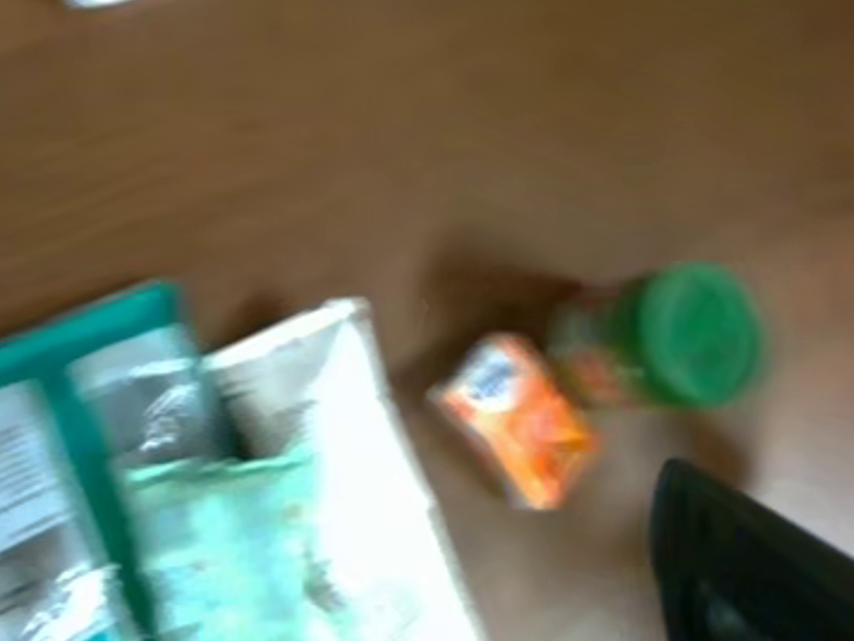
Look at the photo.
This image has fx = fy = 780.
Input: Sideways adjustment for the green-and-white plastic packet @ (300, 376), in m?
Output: left 0.007
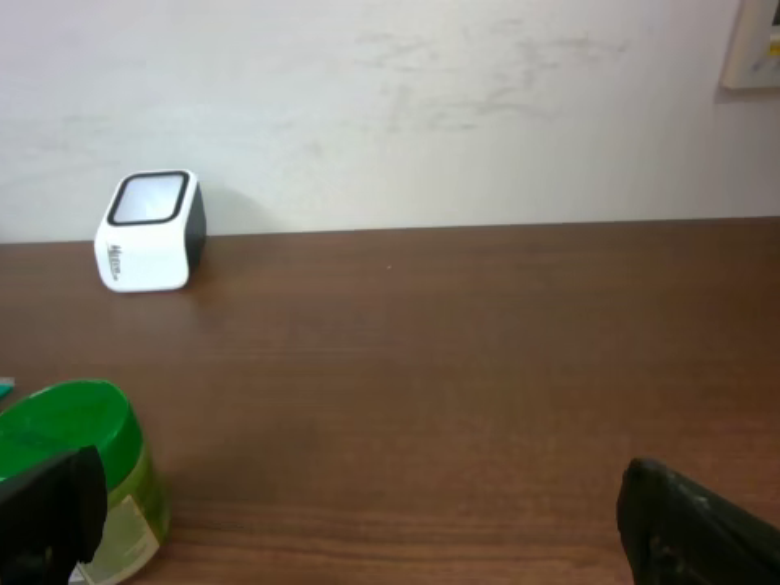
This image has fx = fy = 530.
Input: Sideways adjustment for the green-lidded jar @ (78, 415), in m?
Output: left 0.127
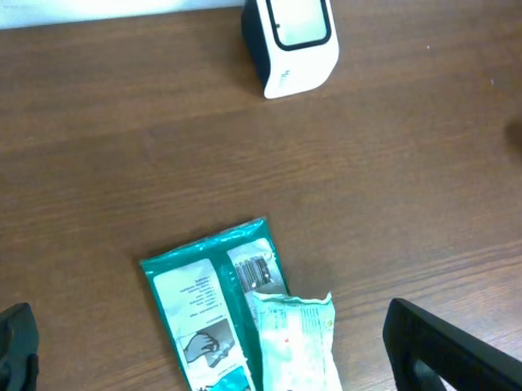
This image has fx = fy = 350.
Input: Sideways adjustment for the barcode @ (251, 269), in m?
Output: right 0.040
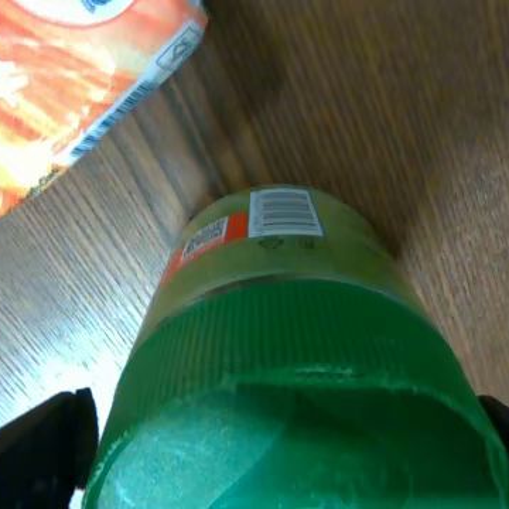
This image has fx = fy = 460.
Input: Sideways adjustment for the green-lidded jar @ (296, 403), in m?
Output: right 0.004
